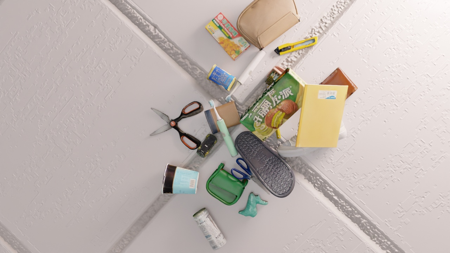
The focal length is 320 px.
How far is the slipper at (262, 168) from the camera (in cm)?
112.8
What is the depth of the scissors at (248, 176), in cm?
115.1
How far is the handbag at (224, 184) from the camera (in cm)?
115.3
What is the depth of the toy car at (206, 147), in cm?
116.2
